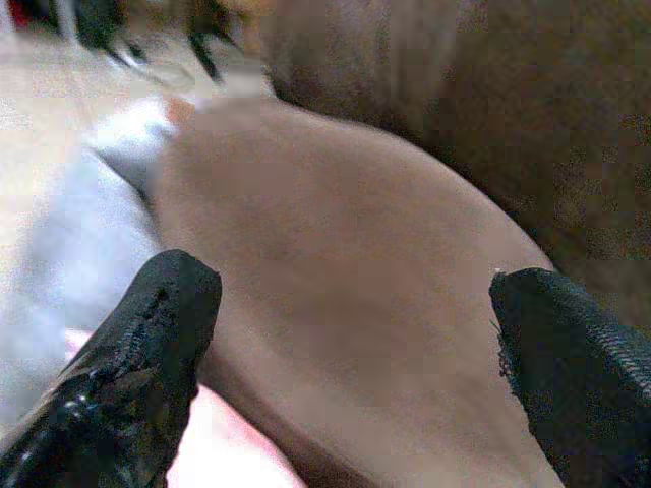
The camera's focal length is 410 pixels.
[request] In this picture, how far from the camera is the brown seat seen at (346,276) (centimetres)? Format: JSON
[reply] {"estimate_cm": 43.1}
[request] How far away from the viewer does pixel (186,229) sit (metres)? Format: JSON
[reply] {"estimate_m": 0.469}
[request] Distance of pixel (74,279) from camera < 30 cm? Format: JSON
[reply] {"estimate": false}
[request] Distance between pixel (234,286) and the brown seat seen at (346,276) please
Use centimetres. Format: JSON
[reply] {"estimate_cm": 11.4}
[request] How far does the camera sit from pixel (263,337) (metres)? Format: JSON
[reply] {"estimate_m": 0.383}
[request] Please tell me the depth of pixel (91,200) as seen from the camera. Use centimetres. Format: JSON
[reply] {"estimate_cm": 49.6}
